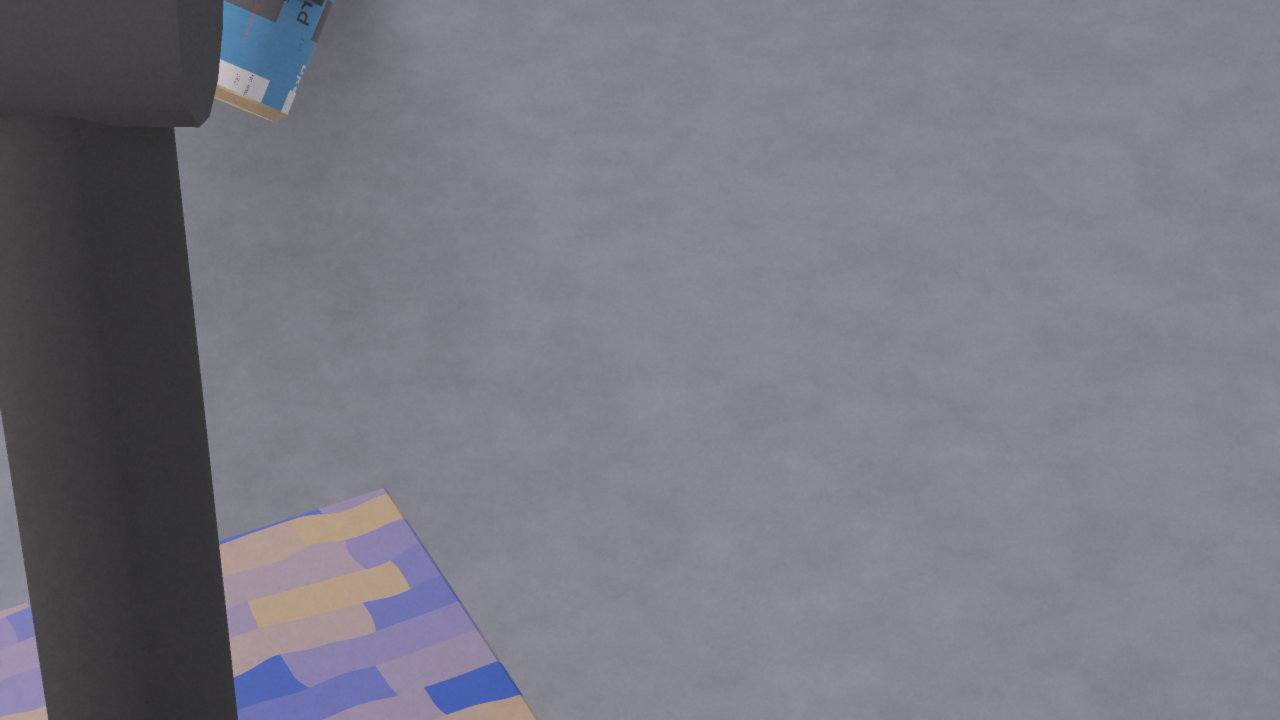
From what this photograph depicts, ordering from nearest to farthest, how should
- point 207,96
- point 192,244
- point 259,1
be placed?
point 207,96 < point 259,1 < point 192,244

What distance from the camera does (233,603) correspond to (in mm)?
1558

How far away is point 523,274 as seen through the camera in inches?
123.96

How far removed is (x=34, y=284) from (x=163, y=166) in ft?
0.182

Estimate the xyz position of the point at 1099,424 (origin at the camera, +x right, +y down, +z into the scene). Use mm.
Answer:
(406, 57, 2970)

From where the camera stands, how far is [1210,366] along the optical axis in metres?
3.032

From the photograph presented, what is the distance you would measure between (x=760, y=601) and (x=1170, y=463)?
1.314ft

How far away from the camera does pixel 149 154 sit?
105.1 cm

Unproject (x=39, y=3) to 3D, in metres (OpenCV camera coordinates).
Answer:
(-0.177, -0.105, 0.991)

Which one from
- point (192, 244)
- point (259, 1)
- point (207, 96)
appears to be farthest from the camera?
point (192, 244)

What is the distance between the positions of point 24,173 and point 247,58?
0.375 meters

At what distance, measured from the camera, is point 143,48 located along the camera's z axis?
99.6cm

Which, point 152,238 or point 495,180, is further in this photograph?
point 495,180

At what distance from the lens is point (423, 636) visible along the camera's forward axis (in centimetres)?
154.0

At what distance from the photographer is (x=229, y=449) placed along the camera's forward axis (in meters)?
2.956

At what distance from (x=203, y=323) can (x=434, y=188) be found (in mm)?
291

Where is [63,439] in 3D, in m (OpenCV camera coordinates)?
(-0.188, 0.026, 1.098)

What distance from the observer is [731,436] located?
2.963m

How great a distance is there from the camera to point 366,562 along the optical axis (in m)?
1.579

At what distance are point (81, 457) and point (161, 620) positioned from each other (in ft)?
0.253

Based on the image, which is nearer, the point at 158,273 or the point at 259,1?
the point at 158,273
